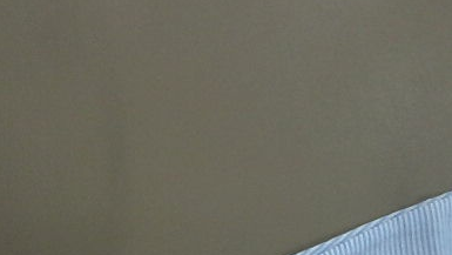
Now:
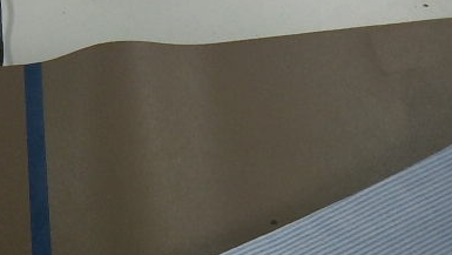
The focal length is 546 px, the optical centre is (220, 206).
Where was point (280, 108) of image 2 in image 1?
out of view
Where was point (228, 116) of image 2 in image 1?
out of view
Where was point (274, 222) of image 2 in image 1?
out of view
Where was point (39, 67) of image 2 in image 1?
out of view
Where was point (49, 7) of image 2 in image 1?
out of view
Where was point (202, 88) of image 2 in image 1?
out of view
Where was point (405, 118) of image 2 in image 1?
out of view
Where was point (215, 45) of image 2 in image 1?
out of view
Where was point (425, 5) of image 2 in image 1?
out of view
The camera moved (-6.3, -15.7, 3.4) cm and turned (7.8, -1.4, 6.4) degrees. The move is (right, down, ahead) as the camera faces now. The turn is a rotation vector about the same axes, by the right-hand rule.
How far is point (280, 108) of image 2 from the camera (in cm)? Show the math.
In image 1: out of view, so can't triangulate
Estimated depth ~ 31.2 cm
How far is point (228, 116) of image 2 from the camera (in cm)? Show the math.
In image 1: out of view, so can't triangulate
Estimated depth ~ 30.9 cm
